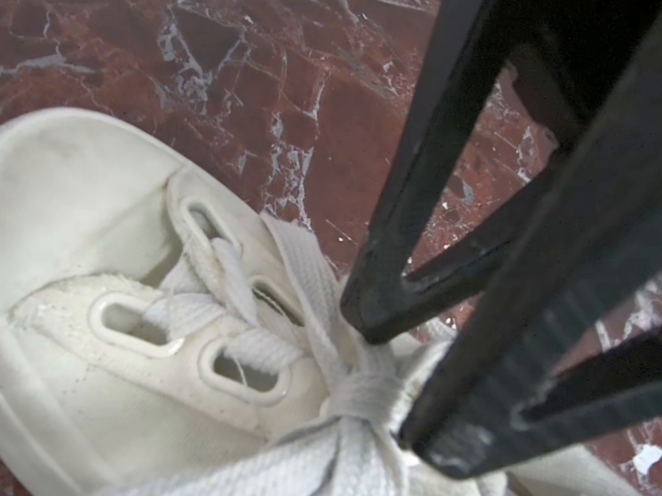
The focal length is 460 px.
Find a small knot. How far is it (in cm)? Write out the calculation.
Pixel: (367, 395)
Endpoints: (333, 387), (392, 405)
Size in pixels = √((392 − 333)² + (405 − 387)²) = 62 px
True size ≈ 1.3 cm
Depth = focal length × true size / size in pixels = 460 × 1.3 / 62 = 9.6 cm
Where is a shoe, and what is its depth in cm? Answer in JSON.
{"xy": [140, 321], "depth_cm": 11.7}
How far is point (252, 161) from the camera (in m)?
0.23
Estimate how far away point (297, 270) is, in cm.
12.4
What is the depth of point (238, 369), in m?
0.11
